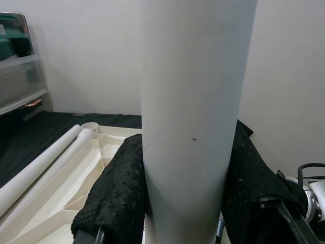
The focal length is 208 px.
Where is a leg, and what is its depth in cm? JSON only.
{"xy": [193, 127], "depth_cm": 5.7}
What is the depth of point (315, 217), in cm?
26.8
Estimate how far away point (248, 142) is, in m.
0.079
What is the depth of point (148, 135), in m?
0.065
